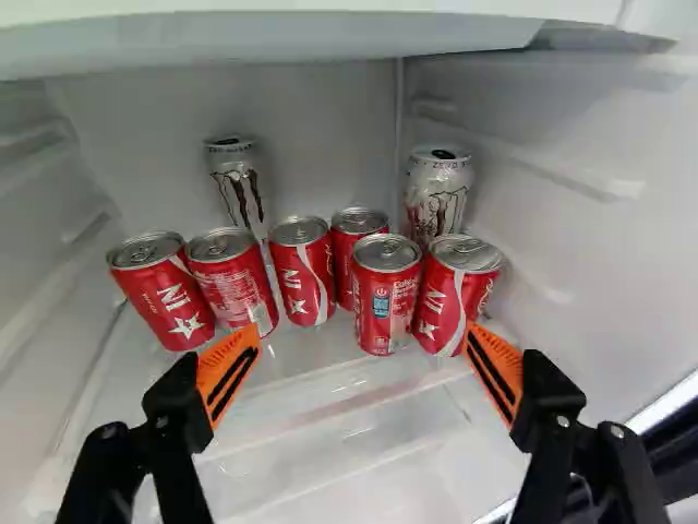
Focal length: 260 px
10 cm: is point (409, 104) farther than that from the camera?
yes
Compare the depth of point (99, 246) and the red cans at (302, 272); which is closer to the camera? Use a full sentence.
Of point (99, 246) and the red cans at (302, 272), nearest the camera position is the red cans at (302, 272).
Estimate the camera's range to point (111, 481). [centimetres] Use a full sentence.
Point (111, 481) appears at a camera distance of 8.7 cm.
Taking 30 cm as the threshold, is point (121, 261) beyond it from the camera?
no
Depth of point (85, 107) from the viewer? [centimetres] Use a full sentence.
The z-distance from the camera to point (85, 107) is 25.2 cm.
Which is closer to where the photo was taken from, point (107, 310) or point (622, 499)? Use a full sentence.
Looking at point (107, 310) and point (622, 499), what sits nearer the lens is point (622, 499).
